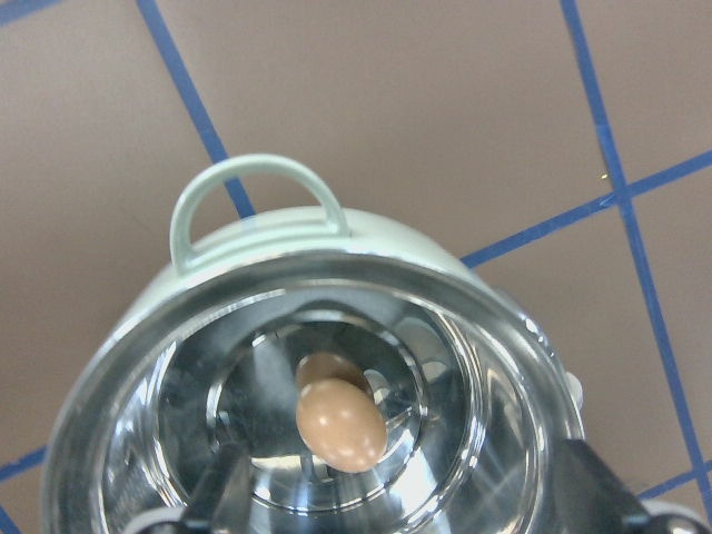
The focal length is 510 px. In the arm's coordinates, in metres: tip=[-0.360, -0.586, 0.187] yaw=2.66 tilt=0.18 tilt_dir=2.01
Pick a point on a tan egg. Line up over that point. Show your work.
Tan egg: pixel (339, 422)
Going straight down, the gripper lands at: (346, 317)
Error right in the picture ≈ -0.008 m
Error up in the picture ≈ -0.043 m
Picture right, in the arm's axes = (cos(yaw), sin(yaw)) = (cos(2.66), sin(2.66)) = (-0.886, 0.463)
Picture up, in the arm's axes = (-sin(yaw), cos(yaw)) = (-0.463, -0.886)
Move = error right × picture right + error up × picture up = -0.008 × (-0.886, 0.463) + (-0.043) × (-0.463, -0.886) = (0.027, 0.034) m
New position = tip + move = (-0.360, -0.586) + (0.027, 0.034) = (-0.333, -0.552) m
Length of the move = √(0.027² + 0.034²) = 0.043 m
Lined up before the move (within 0.02 m)? 0.043 ≥ 0.02, so no
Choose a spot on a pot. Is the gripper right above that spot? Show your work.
Pot: pixel (191, 373)
Going straight down, the gripper lands at: (346, 317)
Error right in the picture ≈ -0.088 m
Error up in the picture ≈ -0.028 m
Picture right, in the arm's axes = (cos(yaw), sin(yaw)) = (cos(2.66), sin(2.66)) = (-0.886, 0.463)
Picture up, in the arm's axes = (-sin(yaw), cos(yaw)) = (-0.463, -0.886)
Move = error right × picture right + error up × picture up = -0.088 × (-0.886, 0.463) + (-0.028) × (-0.463, -0.886) = (0.091, -0.016) m
New position = tip + move = (-0.360, -0.586) + (0.091, -0.016) = (-0.269, -0.602) m
Length of the move = √(0.091² + (-0.016)²) = 0.092 m
Lined up (within 0.02 m)? 0.092 ≥ 0.02, so no
